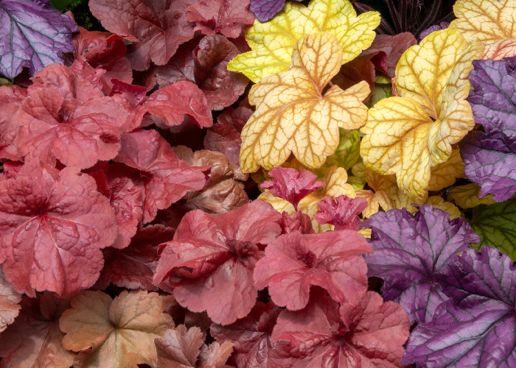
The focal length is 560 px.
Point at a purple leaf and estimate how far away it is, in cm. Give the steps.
Location: (415, 255)
Edge pixels: (405, 312), (427, 204)
Apparent size = √((427 − 405)² + (312 − 204)²) = 110 px
Physical size ≈ 6.7 cm
Depth = focal length × physical size / apparent size = 560 × 6.7 / 110 = 34.1 cm
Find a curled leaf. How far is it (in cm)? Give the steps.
Location: (301, 109)
Edge pixels: (253, 171), (340, 53)
Apparent size = √((340 − 253)² + (171 − 53)²) = 147 px
Physical size ≈ 11.0 cm
Depth = focal length × physical size / apparent size = 560 × 11.0 / 147 = 41.9 cm
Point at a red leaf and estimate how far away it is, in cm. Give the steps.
Location: (217, 259)
Edge pixels: (182, 305), (263, 202)
Apparent size = √((263 − 182)² + (305 − 202)²) = 131 px
Physical size ≈ 8.1 cm
Depth = focal length × physical size / apparent size = 560 × 8.1 / 131 = 34.6 cm
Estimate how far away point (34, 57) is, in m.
0.44
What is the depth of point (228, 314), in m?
0.34
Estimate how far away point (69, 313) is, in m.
0.37
